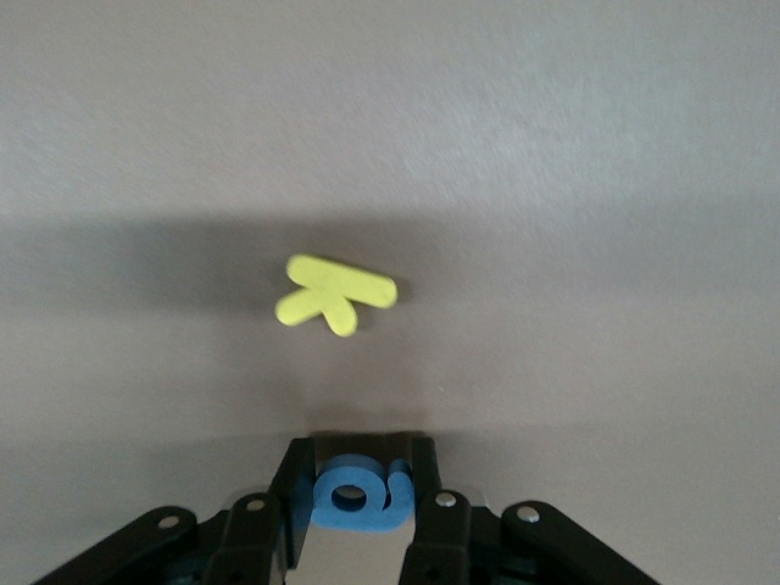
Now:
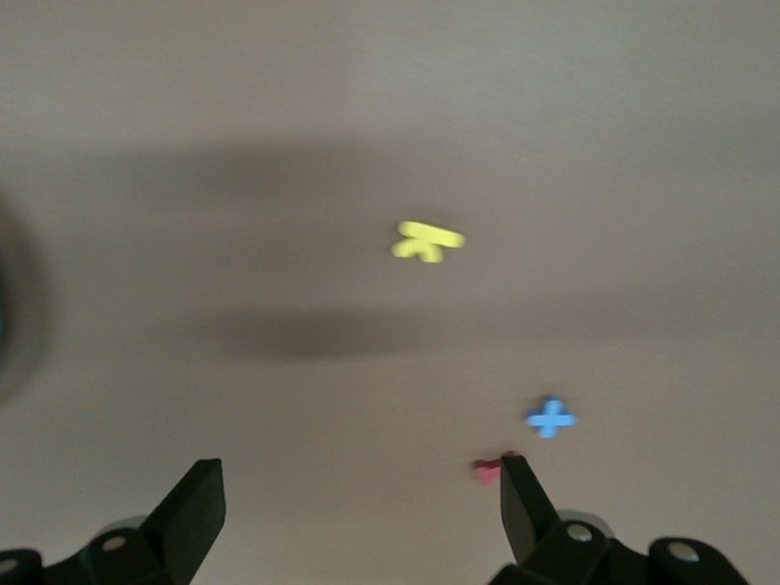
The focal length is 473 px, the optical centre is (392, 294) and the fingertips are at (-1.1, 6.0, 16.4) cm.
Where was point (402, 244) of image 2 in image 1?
[293, 300]
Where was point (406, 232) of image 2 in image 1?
[300, 276]
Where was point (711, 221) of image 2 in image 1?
out of view
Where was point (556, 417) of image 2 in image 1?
out of view
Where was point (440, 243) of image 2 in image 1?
[358, 298]
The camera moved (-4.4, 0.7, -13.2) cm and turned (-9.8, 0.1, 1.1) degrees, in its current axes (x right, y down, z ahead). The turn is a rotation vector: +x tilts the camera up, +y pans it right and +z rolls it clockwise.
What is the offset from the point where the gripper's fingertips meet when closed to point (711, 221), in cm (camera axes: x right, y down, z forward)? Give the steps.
Match in image 1: out of view, so can't triangulate
Depth by eye ≈ 27.5 cm
Right of the camera ≈ 18.7 cm
Down from the camera ≈ -4.3 cm
Offset = (right, down, depth) - fingertips = (18.7, -4.3, 27.5) - (-1.1, 6.0, 16.4) = (19.8, -10.3, 11.1) cm
Between the fingers? no
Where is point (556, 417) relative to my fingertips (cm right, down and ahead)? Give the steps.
Match in image 1: out of view, so can't triangulate
Depth by eye ≈ 31.4 cm
Right of the camera = (x - centre x) · depth / focal length = (556 - 392) · 31.4 / 473 = 10.9 cm
Down from the camera = (y - centre y) · depth / focal length = (417 - 294) · 31.4 / 473 = 8.2 cm
Offset = (right, down, depth) - fingertips = (10.9, 8.2, 31.4) - (-1.1, 6.0, 16.4) = (12.0, 2.2, 15.0) cm
Between the fingers? no
